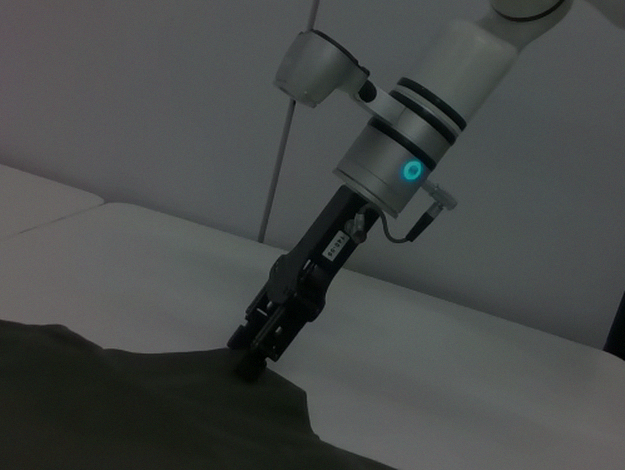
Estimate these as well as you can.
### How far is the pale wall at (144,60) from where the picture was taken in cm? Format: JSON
{"answer_cm": 86.2}

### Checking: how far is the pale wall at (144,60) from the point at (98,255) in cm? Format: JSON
{"answer_cm": 26.0}

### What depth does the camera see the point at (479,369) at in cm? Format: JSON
{"answer_cm": 67.8}

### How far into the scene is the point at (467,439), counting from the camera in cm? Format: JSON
{"answer_cm": 55.1}

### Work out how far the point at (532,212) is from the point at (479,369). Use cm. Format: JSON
{"answer_cm": 21.4}

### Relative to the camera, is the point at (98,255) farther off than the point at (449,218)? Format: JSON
{"answer": false}

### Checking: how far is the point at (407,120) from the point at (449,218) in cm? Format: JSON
{"answer_cm": 34.5}

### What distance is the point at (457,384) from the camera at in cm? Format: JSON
{"answer_cm": 63.4}

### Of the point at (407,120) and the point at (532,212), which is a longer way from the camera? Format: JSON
{"answer": "point at (532,212)"}

